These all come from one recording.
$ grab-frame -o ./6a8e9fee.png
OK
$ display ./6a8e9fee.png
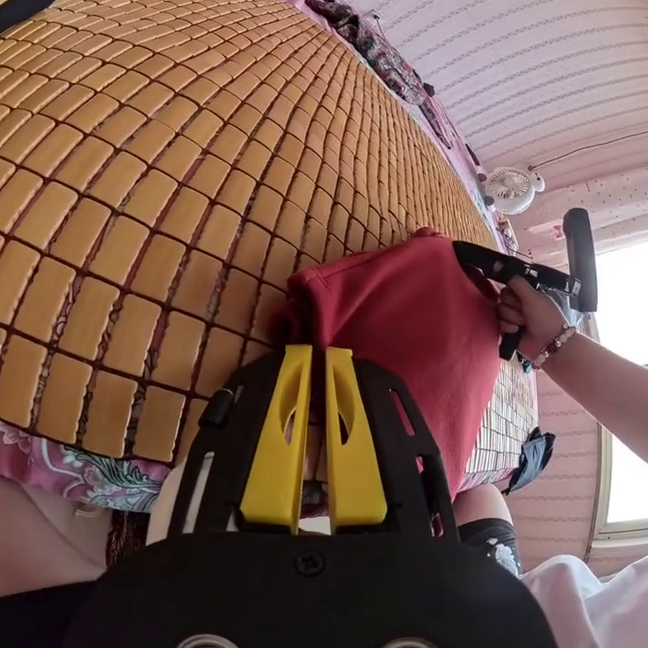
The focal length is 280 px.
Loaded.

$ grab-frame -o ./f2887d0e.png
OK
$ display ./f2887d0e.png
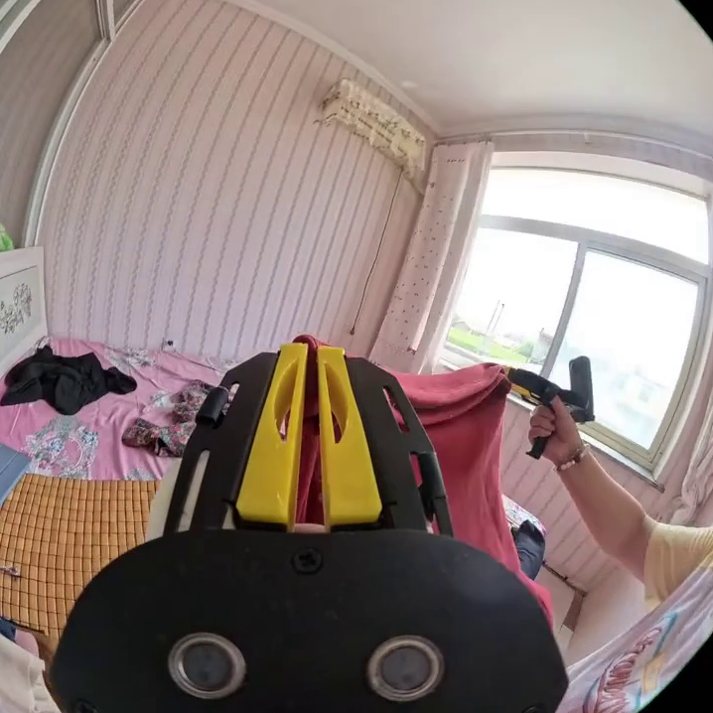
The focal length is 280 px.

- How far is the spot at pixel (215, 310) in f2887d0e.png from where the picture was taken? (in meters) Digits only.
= 1.814
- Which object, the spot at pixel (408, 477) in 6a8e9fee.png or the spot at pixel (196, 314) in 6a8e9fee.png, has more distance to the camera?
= spot at pixel (196, 314) in 6a8e9fee.png
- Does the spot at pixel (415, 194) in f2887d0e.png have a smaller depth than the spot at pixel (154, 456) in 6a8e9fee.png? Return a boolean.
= false
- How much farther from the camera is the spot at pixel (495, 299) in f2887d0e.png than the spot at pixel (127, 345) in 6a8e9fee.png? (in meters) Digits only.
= 2.162
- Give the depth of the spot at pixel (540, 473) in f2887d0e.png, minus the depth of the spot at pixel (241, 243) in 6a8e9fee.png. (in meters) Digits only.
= 1.551
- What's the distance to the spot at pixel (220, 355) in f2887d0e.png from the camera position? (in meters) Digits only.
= 1.964
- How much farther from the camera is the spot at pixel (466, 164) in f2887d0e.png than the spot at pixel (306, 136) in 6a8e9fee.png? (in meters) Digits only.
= 1.964
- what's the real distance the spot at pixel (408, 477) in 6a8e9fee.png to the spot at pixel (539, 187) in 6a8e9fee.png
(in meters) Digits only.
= 1.574
